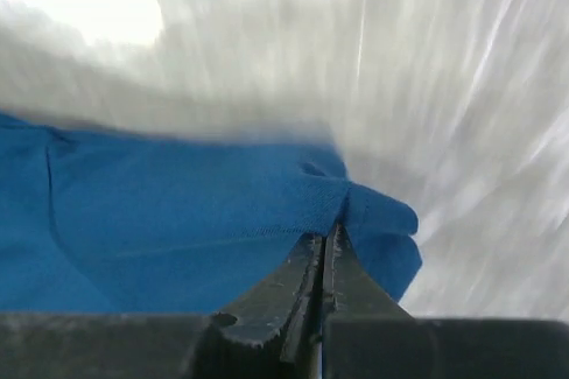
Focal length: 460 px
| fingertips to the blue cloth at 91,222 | 18.1 cm |
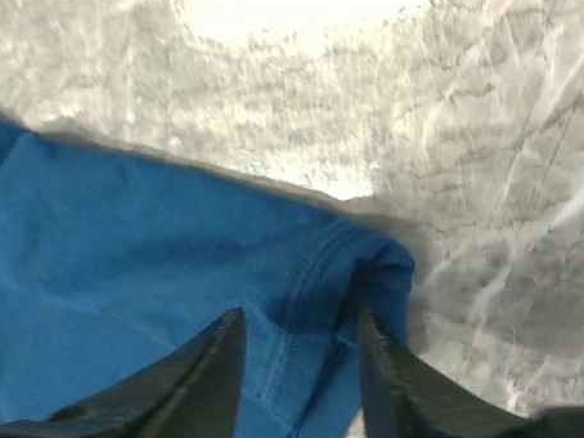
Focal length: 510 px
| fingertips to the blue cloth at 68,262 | 11.6 cm |
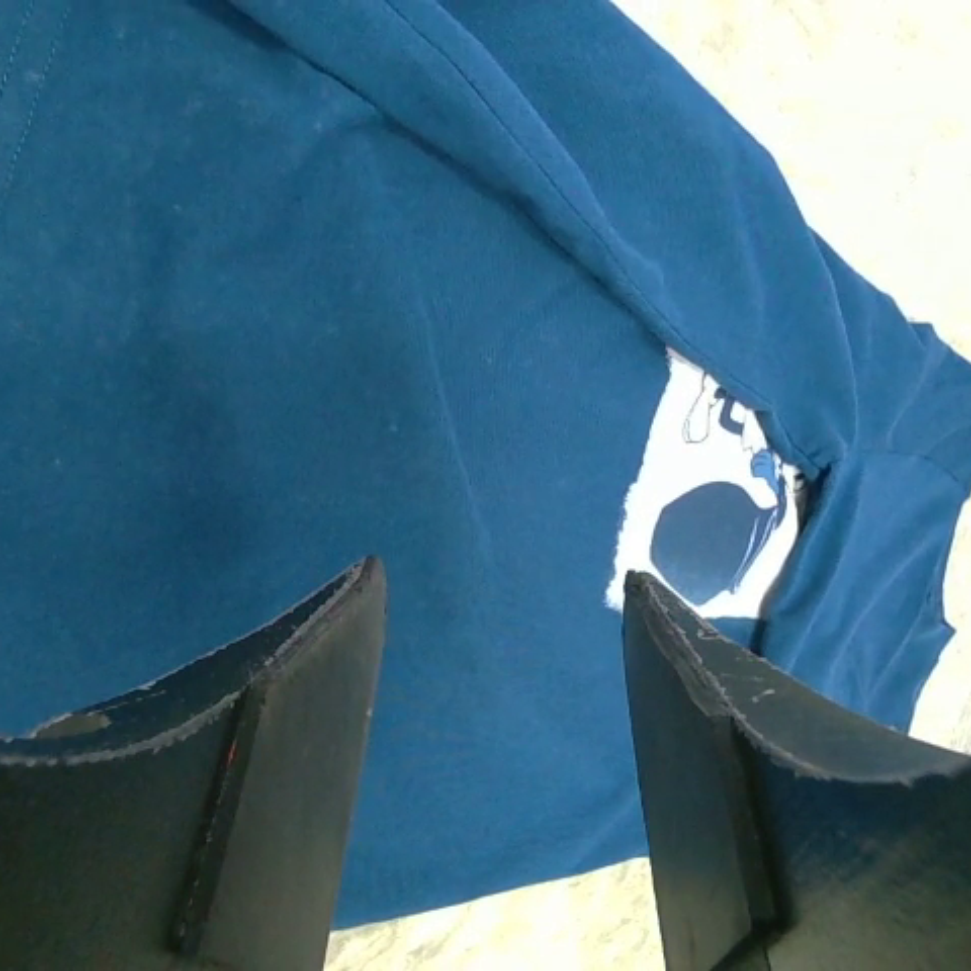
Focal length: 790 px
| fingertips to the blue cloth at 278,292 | 11.5 cm |
